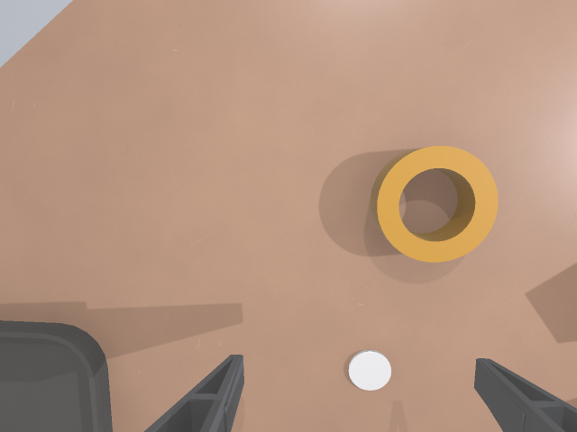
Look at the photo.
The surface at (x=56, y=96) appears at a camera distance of 17.5cm.
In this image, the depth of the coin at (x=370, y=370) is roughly 18.2cm.
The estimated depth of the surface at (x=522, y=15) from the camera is 15.5cm.
